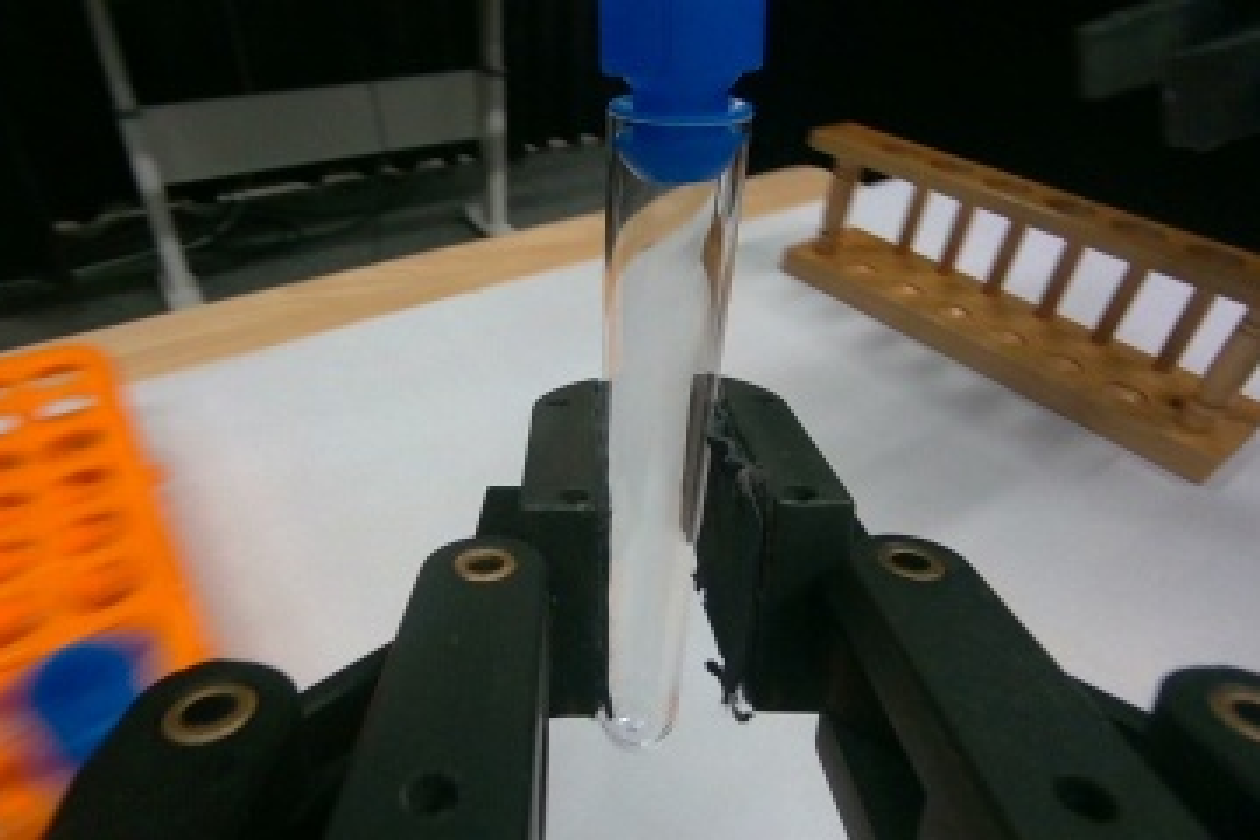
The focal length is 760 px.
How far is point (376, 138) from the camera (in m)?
1.735
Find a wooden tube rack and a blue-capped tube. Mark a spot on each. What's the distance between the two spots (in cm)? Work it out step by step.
Wooden tube rack: at (1181, 414), depth ≈ 33.6 cm
Blue-capped tube: at (666, 334), depth ≈ 7.5 cm
Difference across the image ≈ 25.9 cm
Depth difference = 33.6 − 7.5 = 26.1 cm
Straight-line distance = √(difference across the image² + depth difference²) = √(25.9² + 26.1²) = 36.8 cm
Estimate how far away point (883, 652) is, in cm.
6.3
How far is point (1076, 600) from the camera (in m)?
0.272
